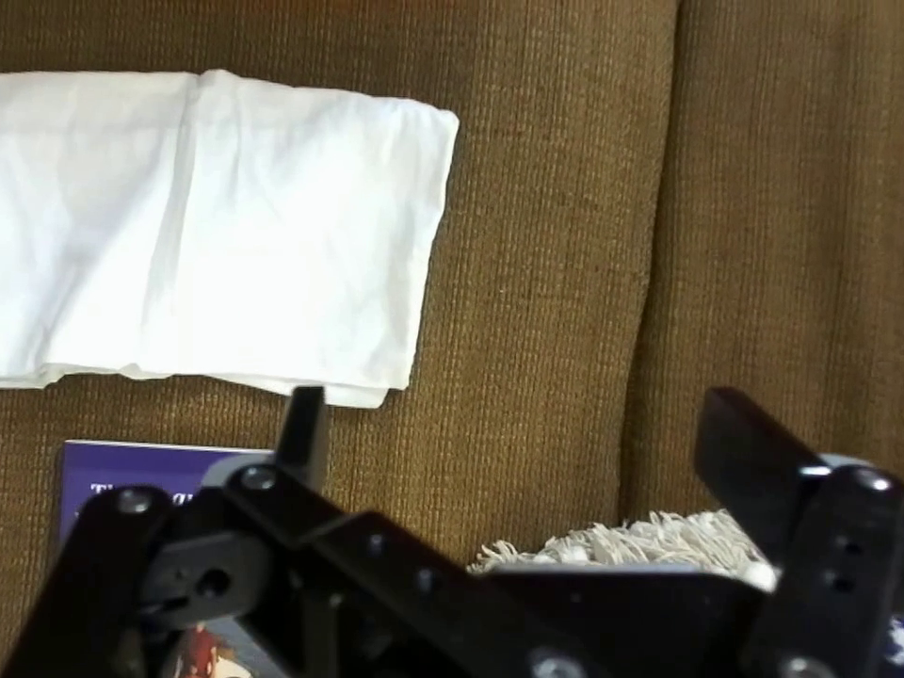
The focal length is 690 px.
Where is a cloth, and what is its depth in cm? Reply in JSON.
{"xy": [45, 224], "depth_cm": 40.8}
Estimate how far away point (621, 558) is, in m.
0.366
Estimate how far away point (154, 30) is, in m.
0.416
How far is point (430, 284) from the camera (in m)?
0.416
